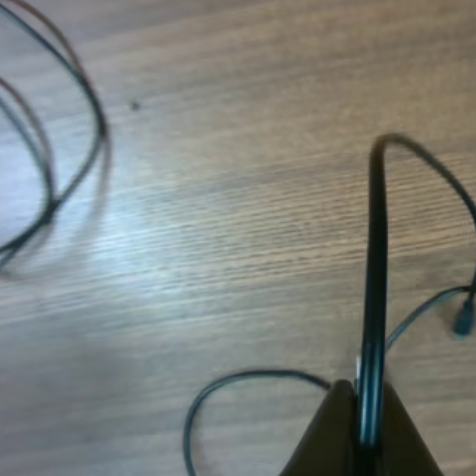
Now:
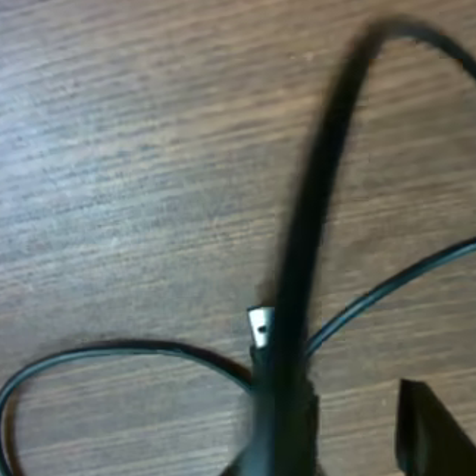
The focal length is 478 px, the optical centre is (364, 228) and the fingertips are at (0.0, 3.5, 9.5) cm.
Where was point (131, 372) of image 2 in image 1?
[271, 387]
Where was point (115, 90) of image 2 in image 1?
[291, 228]
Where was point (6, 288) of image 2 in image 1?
[211, 329]
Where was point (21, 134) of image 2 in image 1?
[238, 246]
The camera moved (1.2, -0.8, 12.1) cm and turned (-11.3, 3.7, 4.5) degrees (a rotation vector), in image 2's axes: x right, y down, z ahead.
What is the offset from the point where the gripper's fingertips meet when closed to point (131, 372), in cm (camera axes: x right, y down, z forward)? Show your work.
In image 1: (271, 387)
Lens distortion: small
Corrected for the turn = (271, 387) rotated by (11.3, -3.7, -4.5) degrees = (252, 297)
Shift in x = 252 - 131 = 121 px
Pixels from centre = 252 - 364 = -112 px
Depth = (focal length * move right - pixels from centre * move ahead) / shift = (478 * 1.2 - (-112) * 12.1) / 121 = (573.6 - (-1355.2)) / 121 = 1928.8 / 121 = 15.9 cm
Right of the camera = (x - centre x) * depth / focal length = (131 - 364) * 15.9 / 478 = -7.8 cm
Down from the camera = (y - centre y) * depth / focal length = (372 - 228) * 15.9 / 478 = 4.8 cm
Offset = (right, down, depth) - fingertips = (-7.8, 4.8, 15.9) - (0.0, 3.5, 9.5) = (-7.8, 1.3, 6.4) cm
If I closed now, would that point be between the fingertips? no
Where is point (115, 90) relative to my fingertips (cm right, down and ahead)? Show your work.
In image 1: (291, 228)
Lens distortion: small
Corrected for the turn = (291, 228) rotated by (11.3, -3.7, -4.5) degrees = (254, 139)
Shift in x = 254 - 115 = 139 px
Pixels from centre = 254 - 364 = -110 px
Depth = (focal length * move right - pixels from centre * move ahead) / shift = (478 * 1.2 - (-110) * 12.1) / 139 = (573.6 - (-1331)) / 139 = 1904.6 / 139 = 13.7 cm
Right of the camera = (x - centre x) * depth / focal length = (115 - 364) * 13.7 / 478 = -7.1 cm
Down from the camera = (y - centre y) * depth / focal length = (90 - 228) * 13.7 / 478 = -4.0 cm
Offset = (right, down, depth) - fingertips = (-7.1, -4.0, 13.7) - (0.0, 3.5, 9.5) = (-7.1, -7.5, 4.2) cm
If I closed now, would that point be between the fingertips? no
